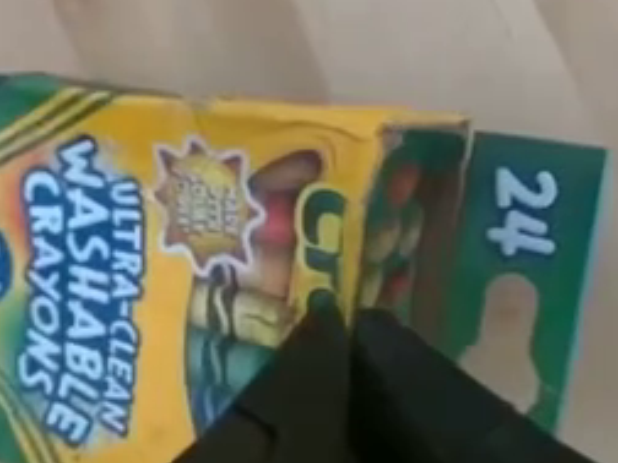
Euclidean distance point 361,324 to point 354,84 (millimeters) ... 70
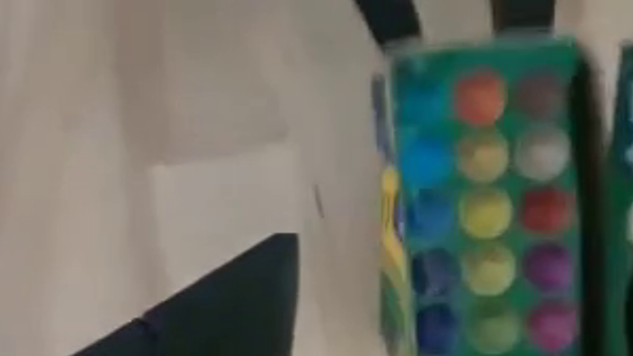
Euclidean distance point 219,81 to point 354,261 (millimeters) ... 66
